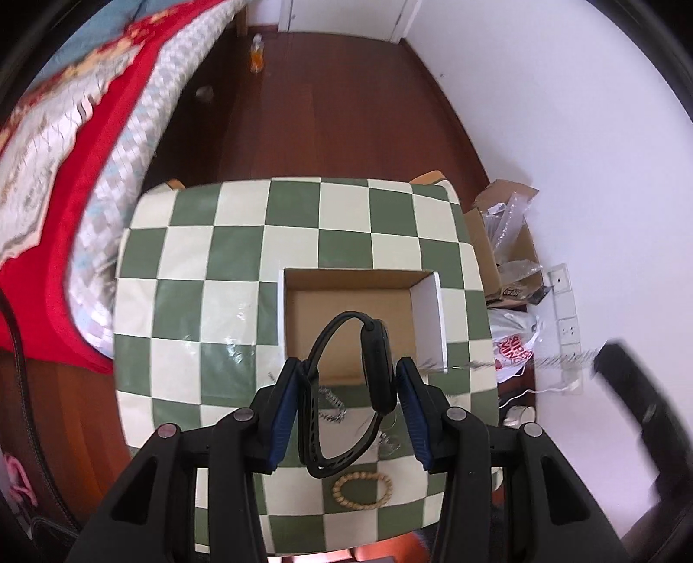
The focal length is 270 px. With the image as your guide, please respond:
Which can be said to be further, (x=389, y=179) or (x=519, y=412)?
(x=389, y=179)

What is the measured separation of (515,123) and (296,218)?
100.9cm

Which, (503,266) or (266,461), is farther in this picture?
(503,266)

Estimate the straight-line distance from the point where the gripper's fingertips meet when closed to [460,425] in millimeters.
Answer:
70

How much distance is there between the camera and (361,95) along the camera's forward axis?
42.00 inches

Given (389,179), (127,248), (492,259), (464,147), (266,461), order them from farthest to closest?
(464,147) > (389,179) > (492,259) > (127,248) > (266,461)

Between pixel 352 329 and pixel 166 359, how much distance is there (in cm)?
24.8

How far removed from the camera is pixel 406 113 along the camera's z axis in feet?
3.59

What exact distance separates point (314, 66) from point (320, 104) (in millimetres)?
418

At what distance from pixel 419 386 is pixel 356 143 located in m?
1.09

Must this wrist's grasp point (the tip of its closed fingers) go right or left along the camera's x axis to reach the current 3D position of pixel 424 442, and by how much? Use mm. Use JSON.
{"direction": "right", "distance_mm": 24}

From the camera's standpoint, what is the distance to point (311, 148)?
915mm

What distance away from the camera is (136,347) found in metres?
0.26

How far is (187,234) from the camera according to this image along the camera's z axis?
1.034 ft

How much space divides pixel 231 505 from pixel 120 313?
367mm

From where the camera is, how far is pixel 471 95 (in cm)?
93.0

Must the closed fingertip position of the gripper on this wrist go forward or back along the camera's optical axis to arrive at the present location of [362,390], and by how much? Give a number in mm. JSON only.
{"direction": "forward", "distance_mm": 189}

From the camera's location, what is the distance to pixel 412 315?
0.35 metres

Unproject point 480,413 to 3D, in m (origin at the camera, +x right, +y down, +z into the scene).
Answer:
(0.203, 0.185, 0.344)

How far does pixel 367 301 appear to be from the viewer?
0.35 m

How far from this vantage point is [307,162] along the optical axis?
0.89 metres

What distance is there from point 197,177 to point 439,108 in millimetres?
1299

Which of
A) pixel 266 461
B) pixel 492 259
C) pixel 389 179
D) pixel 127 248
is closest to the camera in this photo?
pixel 266 461

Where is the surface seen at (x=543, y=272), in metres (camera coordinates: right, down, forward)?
(0.696, -0.078, 0.758)

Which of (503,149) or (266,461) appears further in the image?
(503,149)

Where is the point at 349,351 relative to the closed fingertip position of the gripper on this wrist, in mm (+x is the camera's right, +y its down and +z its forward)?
(2, 37, 196)

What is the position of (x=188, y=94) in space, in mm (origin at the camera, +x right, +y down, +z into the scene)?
(-802, -1002, 865)
